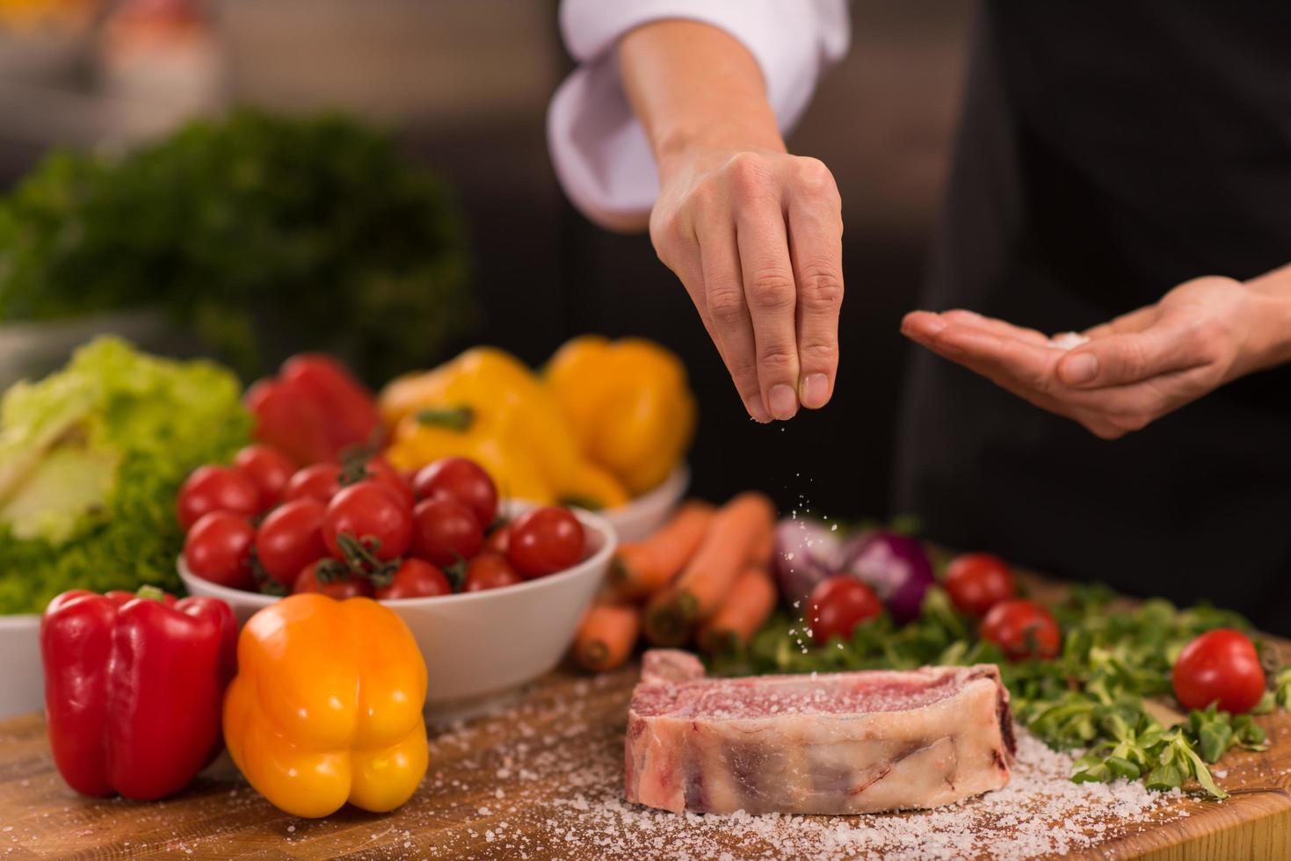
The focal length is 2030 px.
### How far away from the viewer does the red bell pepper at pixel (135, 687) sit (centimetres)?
It's about 80.9 cm away.

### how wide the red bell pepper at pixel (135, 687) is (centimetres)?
Best guess: 8.3 cm.

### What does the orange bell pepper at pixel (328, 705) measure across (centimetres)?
Roughly 8.0 cm.

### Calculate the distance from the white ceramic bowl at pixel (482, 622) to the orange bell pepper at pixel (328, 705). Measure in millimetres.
That's roughly 103 mm.

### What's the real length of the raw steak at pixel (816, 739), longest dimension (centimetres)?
Probably 15.1 cm.

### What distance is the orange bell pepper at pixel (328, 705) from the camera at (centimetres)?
I'd say 78.3 cm.

